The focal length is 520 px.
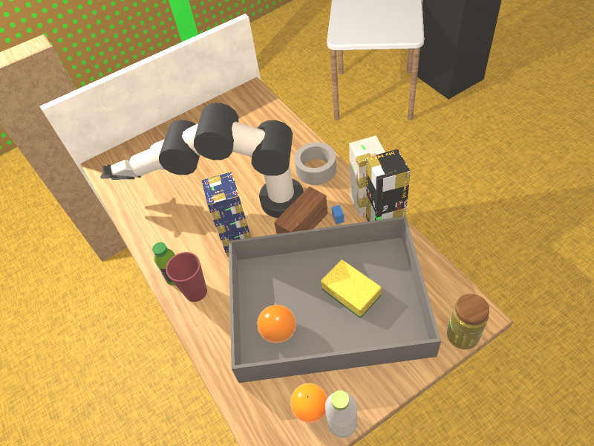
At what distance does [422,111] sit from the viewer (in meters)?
2.731

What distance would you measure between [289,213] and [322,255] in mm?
124

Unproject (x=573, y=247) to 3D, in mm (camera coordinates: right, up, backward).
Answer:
(1141, -103, -2156)

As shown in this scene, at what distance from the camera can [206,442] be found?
6.029 feet

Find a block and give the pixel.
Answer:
[303, 212]

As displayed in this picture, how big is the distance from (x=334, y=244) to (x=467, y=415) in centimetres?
98.9

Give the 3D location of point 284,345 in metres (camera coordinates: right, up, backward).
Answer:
(-0.025, -0.254, -1.087)

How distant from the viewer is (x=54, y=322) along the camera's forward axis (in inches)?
86.31

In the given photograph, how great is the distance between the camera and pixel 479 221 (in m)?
2.282

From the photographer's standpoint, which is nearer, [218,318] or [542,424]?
[218,318]

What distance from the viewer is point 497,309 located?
1.090 meters

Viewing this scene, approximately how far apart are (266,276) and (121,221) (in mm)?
425

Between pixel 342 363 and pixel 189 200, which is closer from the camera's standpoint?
pixel 342 363

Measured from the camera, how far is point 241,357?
108.1 centimetres

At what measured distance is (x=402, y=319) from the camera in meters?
1.095

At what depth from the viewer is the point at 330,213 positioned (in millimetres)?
1285

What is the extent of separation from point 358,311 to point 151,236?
0.553 m

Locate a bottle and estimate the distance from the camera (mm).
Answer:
(341, 414), 887 mm

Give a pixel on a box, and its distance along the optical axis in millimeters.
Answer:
(226, 208), 1105 millimeters
